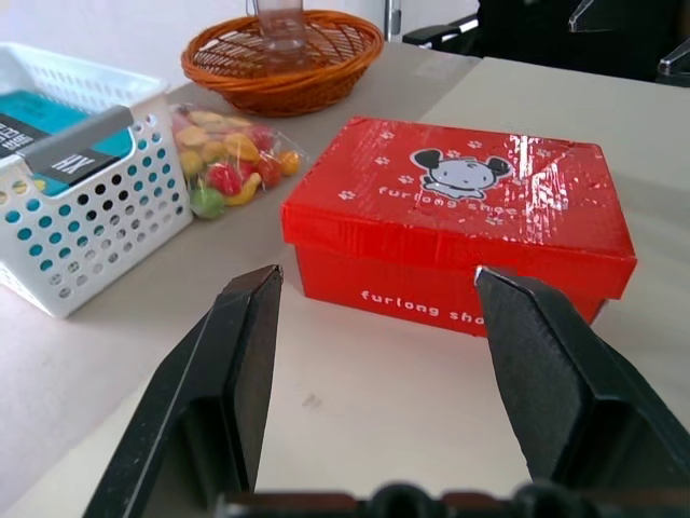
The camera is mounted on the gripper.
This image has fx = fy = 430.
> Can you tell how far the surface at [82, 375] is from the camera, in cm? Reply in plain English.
The estimated depth of the surface at [82, 375] from the camera is 29 centimetres.
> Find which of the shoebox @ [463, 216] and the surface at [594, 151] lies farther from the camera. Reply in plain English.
Of the pair the shoebox @ [463, 216] and the surface at [594, 151], the one farther out is the surface at [594, 151].
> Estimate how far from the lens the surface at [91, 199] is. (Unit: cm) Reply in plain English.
Along the camera's viewing axis, the surface at [91, 199] is 30 centimetres out.
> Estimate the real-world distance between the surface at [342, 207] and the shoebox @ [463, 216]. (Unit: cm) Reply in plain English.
The 3D distance between the surface at [342, 207] and the shoebox @ [463, 216] comes to 7 centimetres.
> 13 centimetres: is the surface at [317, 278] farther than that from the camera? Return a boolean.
true
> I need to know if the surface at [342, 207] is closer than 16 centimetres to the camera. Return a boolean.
false
